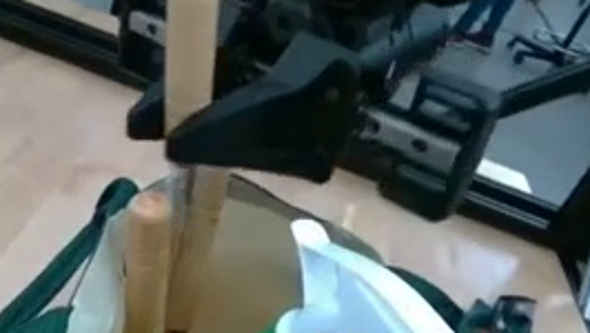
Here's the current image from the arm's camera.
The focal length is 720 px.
[request] What's nearer the camera in this picture, the point at [96, 320] or the point at [371, 72]?
[reply] the point at [96, 320]
[request] At what distance from the camera does the wooden handle at pixel [147, 267] appear? A rough figure will do. Spell it out.
[reply] twenty-six centimetres
[request] what depth is the point at [562, 169] at
A rough figure will do. Spell it out.
[reply] three hundred fifty-one centimetres
[request] ok so the point at [41, 192] and the point at [245, 61], which one is further away from the camera in this shot
[reply] the point at [41, 192]
[request] How do the point at [240, 5] and the point at [76, 205] compare, which is closer to the camera?
[reply] the point at [240, 5]
[request] Can you estimate how far the wooden handle at pixel [147, 267] is from the point at [41, 192]? A rough figure will do. Spell it out.
[reply] thirty centimetres
